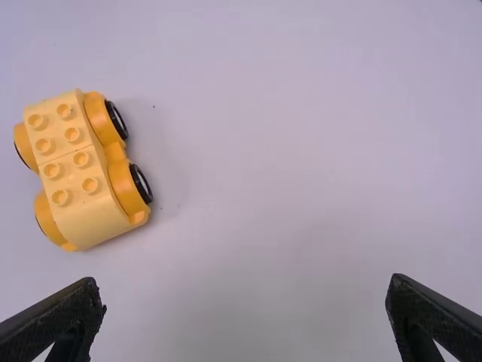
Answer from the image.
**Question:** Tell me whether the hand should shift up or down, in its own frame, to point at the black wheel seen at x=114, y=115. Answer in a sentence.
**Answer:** You'd move up.

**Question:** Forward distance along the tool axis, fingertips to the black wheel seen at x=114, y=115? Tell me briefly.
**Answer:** Looks like 11.4 cm.

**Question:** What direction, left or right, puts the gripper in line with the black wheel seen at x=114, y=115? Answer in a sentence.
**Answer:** Pretty sure it's left.

